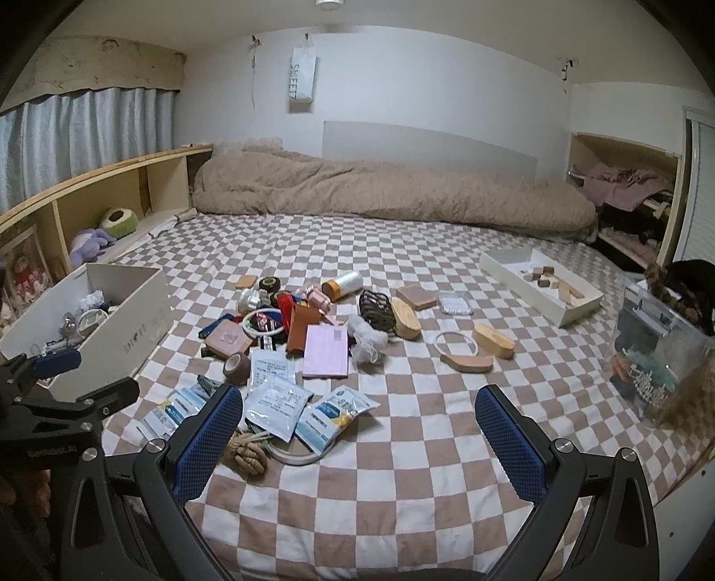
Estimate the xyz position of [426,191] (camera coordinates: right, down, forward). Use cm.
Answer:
(26.6, -46.2, 101.3)

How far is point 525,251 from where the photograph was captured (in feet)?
2.60

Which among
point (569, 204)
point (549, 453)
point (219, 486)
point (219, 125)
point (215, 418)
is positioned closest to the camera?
point (549, 453)

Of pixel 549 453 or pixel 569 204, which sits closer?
pixel 549 453

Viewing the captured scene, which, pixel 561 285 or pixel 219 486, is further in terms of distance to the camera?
pixel 561 285

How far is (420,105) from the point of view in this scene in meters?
1.06

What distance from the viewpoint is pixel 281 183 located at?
103.1 centimetres

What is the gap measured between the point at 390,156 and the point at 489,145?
53.8 cm

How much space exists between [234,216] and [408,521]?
3.740 ft

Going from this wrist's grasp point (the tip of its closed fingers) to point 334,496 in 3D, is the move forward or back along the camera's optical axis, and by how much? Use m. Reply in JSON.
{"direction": "forward", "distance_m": 0.100}

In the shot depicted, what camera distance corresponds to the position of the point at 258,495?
0.720 feet

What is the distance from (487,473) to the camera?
0.25m

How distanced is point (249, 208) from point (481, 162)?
1.15 meters

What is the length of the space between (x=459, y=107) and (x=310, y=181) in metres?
0.85

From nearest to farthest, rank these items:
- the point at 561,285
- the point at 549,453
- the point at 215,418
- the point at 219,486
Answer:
the point at 549,453, the point at 215,418, the point at 219,486, the point at 561,285

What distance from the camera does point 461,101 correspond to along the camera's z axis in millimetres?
1029

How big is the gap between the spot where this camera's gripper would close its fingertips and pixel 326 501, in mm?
185

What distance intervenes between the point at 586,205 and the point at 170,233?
1.79m

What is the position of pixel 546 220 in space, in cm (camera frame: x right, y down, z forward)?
(80.9, -38.0, 95.6)

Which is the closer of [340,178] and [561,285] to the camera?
[561,285]

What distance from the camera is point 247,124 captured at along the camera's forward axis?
3.609ft

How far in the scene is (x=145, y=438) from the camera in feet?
0.78

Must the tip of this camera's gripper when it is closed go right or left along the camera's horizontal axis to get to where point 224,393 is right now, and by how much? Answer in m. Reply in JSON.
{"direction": "left", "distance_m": 0.055}

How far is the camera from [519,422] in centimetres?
7.8

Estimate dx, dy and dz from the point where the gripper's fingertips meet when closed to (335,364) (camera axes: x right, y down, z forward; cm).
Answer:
(-3.6, 4.5, 26.4)

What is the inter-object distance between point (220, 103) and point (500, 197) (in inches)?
57.39

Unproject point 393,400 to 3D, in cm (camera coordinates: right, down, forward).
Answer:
(4.5, 12.3, 35.0)
